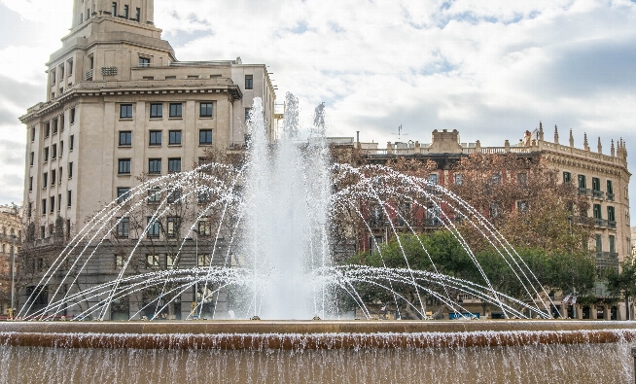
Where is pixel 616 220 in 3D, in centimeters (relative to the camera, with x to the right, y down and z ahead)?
(2889, 271, 7583)

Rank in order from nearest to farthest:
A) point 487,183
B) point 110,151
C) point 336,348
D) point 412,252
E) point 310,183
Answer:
point 336,348
point 310,183
point 412,252
point 487,183
point 110,151

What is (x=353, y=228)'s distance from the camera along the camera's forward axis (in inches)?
1977

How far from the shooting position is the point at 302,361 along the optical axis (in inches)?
452

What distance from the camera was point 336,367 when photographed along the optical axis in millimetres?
11544

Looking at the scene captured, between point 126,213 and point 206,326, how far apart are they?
4932 cm

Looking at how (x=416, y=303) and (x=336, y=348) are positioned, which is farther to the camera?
(x=416, y=303)

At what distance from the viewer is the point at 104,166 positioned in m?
66.5

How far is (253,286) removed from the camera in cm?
2357

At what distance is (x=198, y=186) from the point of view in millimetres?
55219

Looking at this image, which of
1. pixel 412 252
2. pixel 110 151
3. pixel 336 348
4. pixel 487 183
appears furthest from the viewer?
pixel 110 151

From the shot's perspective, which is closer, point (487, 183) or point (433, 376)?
point (433, 376)

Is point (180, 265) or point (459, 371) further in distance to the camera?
point (180, 265)

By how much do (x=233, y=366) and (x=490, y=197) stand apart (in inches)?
1762

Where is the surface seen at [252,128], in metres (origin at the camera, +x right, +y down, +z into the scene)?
(-2.77, -2.67, 32.50)

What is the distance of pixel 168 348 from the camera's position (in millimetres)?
11285

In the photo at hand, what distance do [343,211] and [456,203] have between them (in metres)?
12.4

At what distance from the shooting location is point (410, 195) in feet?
178

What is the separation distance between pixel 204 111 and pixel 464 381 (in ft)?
185

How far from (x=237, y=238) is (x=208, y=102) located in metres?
19.3

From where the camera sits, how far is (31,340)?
11941 millimetres

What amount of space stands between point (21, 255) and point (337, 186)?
35.2 m

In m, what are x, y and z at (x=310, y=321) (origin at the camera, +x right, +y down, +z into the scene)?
(-0.12, 2.14, 12.90)
